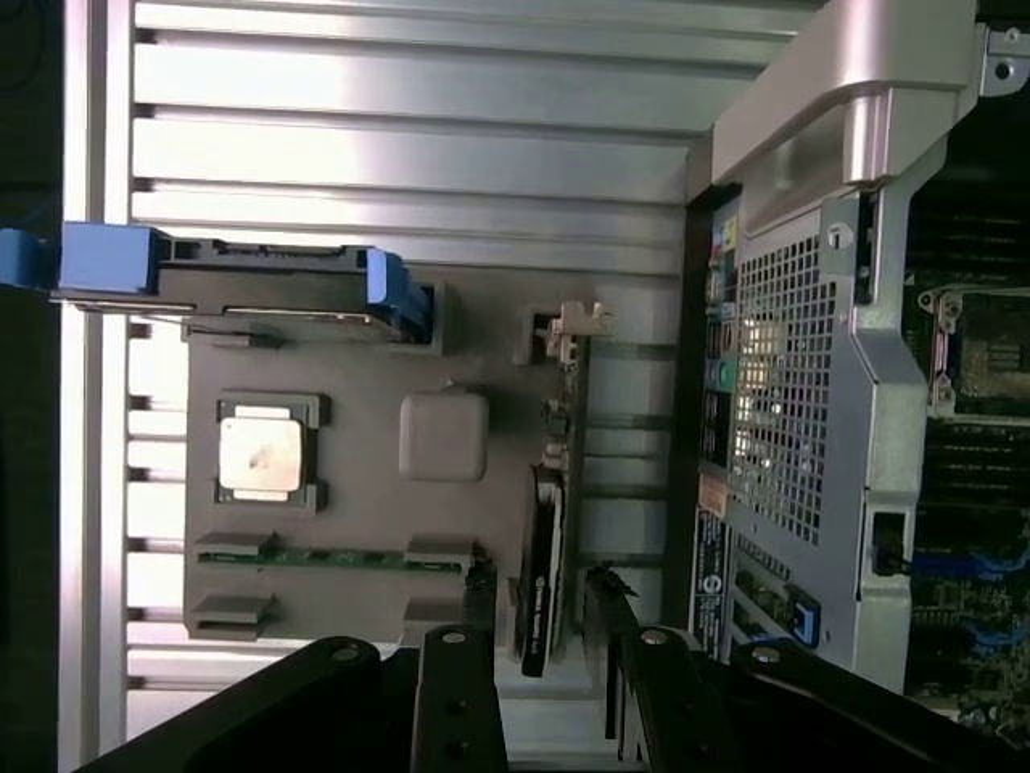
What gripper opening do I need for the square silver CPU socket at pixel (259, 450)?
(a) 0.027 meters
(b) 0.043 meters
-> (b) 0.043 meters
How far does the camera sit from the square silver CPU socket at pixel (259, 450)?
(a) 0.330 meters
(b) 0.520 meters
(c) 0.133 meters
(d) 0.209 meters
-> (a) 0.330 meters
